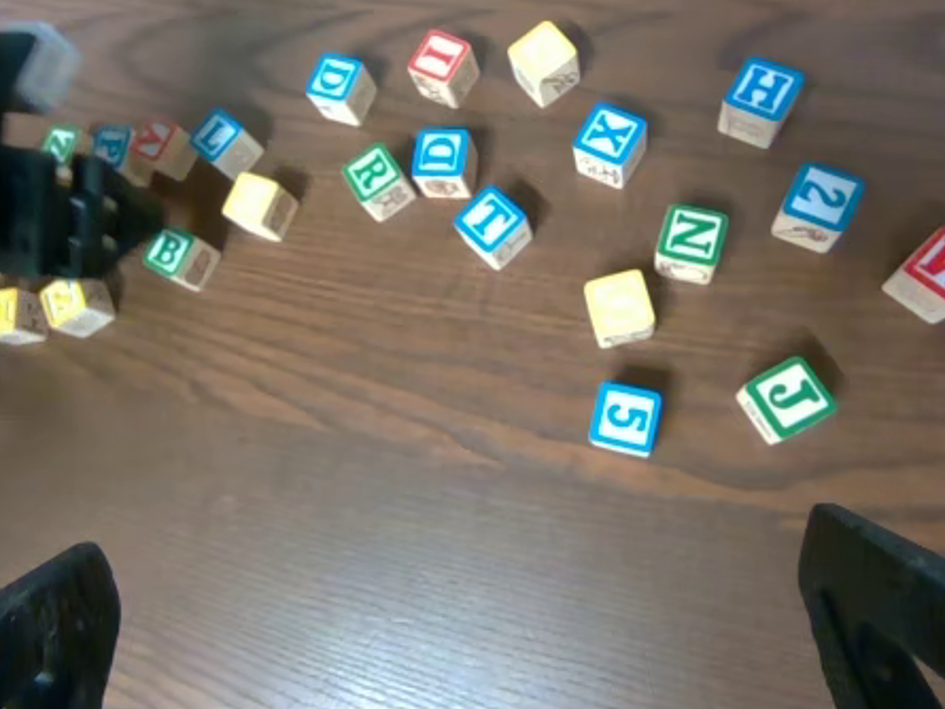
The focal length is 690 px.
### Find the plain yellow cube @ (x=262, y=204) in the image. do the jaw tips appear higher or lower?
lower

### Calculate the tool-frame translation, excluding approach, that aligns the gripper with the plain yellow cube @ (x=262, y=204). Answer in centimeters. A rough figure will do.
left by 11 centimeters / down by 4 centimeters

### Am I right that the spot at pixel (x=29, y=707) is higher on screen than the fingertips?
no

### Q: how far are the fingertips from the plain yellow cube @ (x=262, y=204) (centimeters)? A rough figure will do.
36 centimeters

